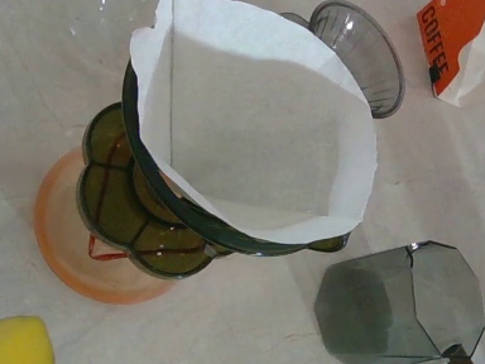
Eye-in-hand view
**Question:** If this image loads line by line from the bottom up, which of the dark dripper at [144, 216] or the paper filter at [264, 134] appears on screen first?
**Answer:** The dark dripper

**Question:** To slide the paper filter at [264, 134] away from the dark dripper at [144, 216], which way do I push it, left or right, from the camera's view?
**Answer:** Right

**Question:** With x set to the paper filter at [264, 134]'s center column, would img[:, :x] contain the dark dripper at [144, 216]'s center?
**Answer:** Yes

**Question:** Trimming the image from the bottom edge upward, which of the dark dripper at [144, 216] or the paper filter at [264, 134] stays visible longer?
**Answer:** The paper filter

